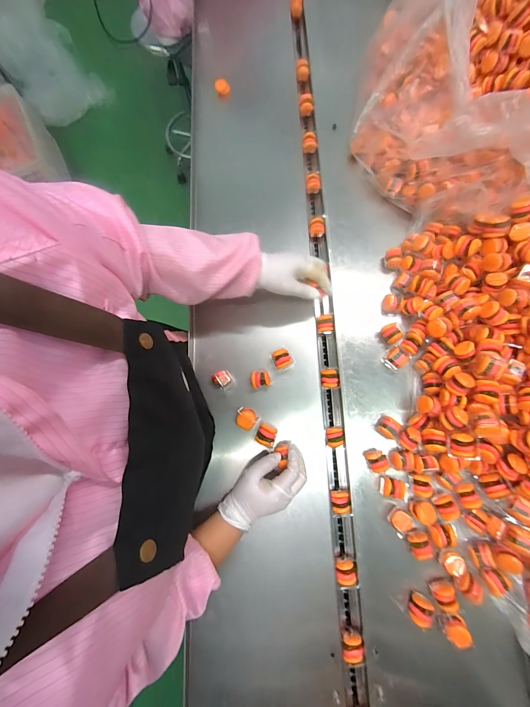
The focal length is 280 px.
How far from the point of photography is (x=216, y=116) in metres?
1.204

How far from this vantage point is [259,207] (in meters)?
1.715

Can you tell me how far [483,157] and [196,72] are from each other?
42.41 inches

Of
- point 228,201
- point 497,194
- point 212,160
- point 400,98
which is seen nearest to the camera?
point 497,194

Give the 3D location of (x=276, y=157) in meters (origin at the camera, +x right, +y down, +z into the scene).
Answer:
(0.057, -0.957, 1.373)

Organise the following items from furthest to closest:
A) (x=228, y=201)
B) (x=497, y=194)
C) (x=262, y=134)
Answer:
(x=228, y=201) > (x=262, y=134) > (x=497, y=194)

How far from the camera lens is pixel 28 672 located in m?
0.163

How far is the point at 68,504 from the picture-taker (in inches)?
7.84

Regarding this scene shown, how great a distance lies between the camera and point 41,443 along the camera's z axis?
6.59 inches

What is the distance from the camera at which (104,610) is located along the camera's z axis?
0.193m

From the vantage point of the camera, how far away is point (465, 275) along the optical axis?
0.462 m

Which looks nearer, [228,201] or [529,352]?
[529,352]

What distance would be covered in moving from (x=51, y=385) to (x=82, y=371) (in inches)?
1.07

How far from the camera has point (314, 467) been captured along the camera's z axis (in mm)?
993

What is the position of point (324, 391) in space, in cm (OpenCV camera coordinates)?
(11.3, 7.2, 53.3)

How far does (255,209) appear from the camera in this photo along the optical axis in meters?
1.726

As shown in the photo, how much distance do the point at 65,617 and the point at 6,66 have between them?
259.3cm

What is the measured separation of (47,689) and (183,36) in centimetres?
133.4

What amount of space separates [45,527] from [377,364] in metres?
0.474

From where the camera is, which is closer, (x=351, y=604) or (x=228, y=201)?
(x=351, y=604)

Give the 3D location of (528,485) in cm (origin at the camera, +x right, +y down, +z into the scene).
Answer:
(37.1, 18.6, 39.7)

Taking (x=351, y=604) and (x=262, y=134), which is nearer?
(x=351, y=604)

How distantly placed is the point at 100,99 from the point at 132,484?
210.8 cm
